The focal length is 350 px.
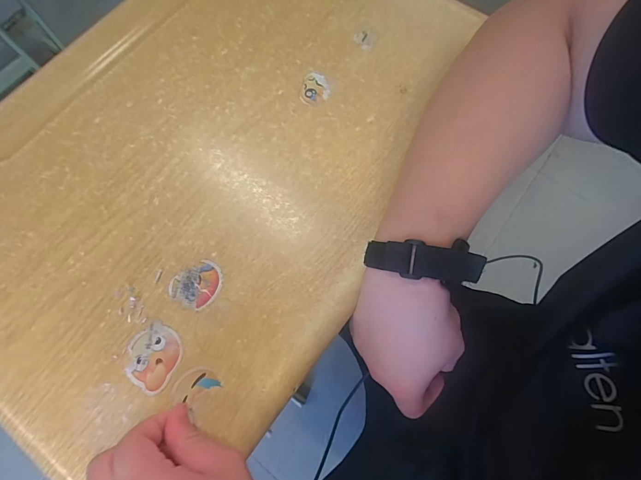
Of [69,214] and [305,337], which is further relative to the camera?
[69,214]

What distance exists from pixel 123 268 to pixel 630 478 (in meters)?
0.373

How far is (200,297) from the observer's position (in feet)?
0.942

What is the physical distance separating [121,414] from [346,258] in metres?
0.212

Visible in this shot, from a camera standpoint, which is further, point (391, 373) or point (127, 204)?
point (127, 204)

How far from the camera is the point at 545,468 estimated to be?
273 mm

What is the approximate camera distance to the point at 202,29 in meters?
0.376

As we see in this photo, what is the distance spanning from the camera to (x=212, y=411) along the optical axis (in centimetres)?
26.0

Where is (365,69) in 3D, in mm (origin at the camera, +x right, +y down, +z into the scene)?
(47, -179, 361)

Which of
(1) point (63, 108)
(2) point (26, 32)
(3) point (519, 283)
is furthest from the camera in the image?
(2) point (26, 32)

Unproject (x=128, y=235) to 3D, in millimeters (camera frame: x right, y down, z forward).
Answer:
(-169, -4, 304)

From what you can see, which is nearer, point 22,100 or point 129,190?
point 129,190

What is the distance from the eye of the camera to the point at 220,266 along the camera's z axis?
29.5 centimetres

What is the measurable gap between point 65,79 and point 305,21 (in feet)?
0.856

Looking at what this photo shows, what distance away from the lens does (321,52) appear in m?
0.367

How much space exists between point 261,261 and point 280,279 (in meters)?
0.022

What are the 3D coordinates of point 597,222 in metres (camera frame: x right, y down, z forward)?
(0.522, -0.033, 0.649)

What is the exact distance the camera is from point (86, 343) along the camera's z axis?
0.278 metres

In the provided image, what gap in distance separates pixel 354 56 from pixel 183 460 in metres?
0.387

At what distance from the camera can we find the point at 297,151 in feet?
1.078

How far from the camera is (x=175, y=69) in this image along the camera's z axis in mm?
361

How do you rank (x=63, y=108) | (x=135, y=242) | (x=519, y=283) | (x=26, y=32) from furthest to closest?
(x=26, y=32), (x=519, y=283), (x=63, y=108), (x=135, y=242)

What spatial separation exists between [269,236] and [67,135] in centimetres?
23.0
